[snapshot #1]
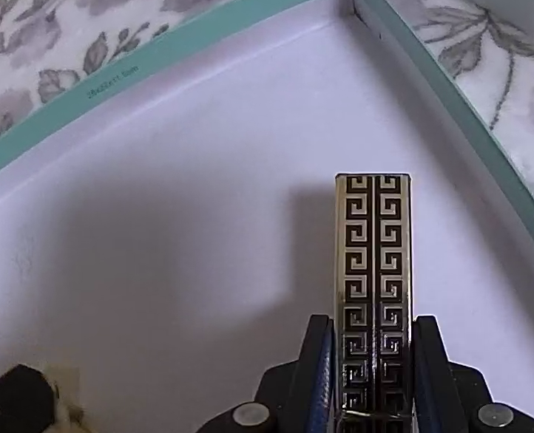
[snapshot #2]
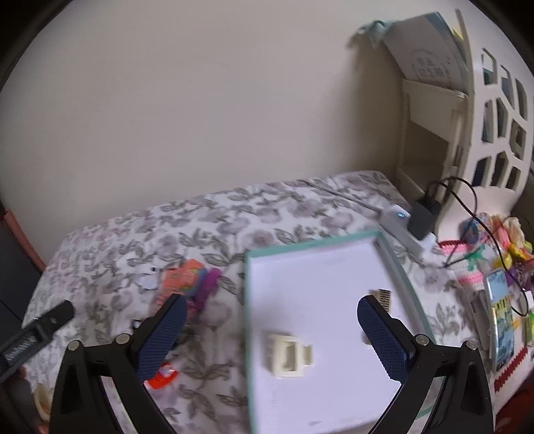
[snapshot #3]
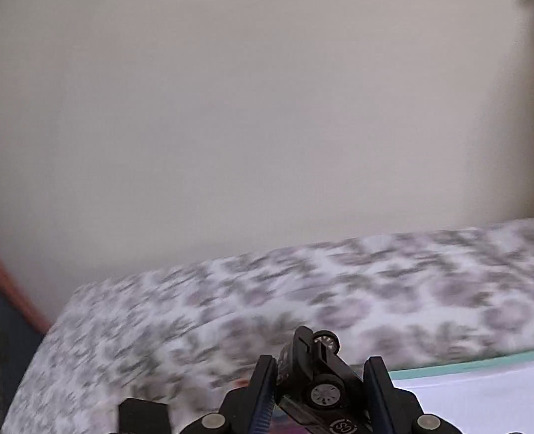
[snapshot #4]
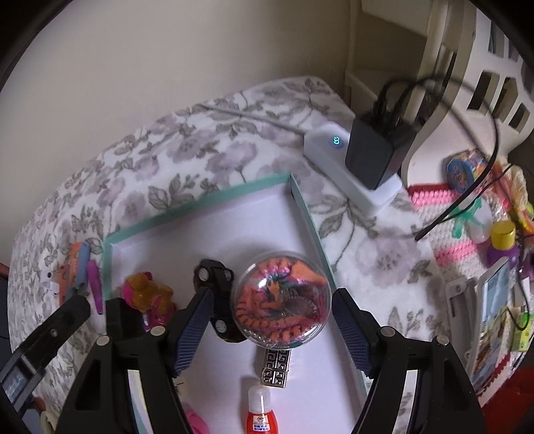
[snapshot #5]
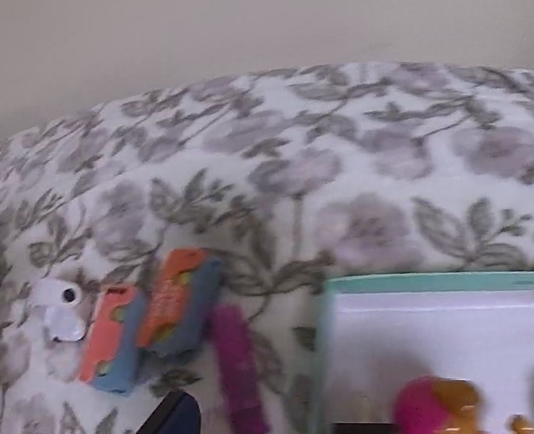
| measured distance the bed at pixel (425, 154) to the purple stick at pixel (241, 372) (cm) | 19.9 |
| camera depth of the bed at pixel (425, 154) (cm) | 28.3 |
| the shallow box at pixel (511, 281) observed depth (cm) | 18.2 |
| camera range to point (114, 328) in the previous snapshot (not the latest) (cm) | 13.8 |
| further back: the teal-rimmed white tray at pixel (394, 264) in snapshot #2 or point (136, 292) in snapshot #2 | point (136, 292) in snapshot #2 |
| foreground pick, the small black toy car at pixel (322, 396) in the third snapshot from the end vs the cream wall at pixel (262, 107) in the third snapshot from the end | small black toy car |
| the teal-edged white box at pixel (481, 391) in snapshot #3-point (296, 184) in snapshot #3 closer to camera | teal-edged white box at pixel (481, 391) in snapshot #3 |
